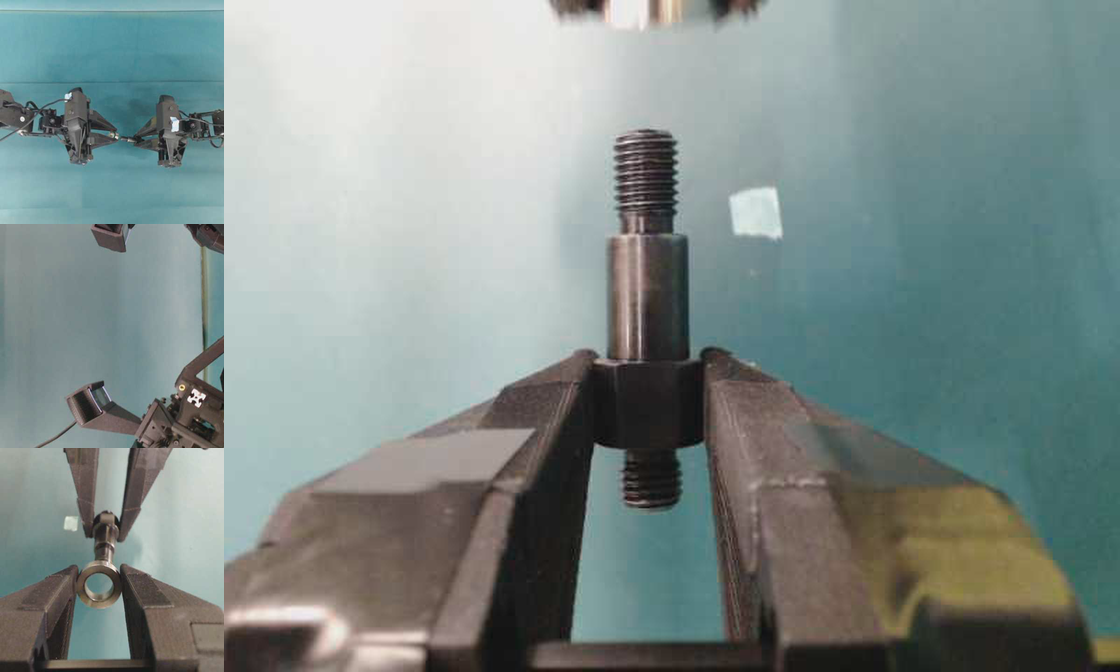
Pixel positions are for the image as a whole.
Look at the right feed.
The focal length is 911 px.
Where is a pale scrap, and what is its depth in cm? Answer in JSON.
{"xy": [757, 212], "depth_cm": 19.7}
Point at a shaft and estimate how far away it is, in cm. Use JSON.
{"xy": [646, 299], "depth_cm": 14.6}
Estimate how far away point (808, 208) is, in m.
0.197
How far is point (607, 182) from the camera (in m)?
0.204
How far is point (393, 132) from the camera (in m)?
0.207
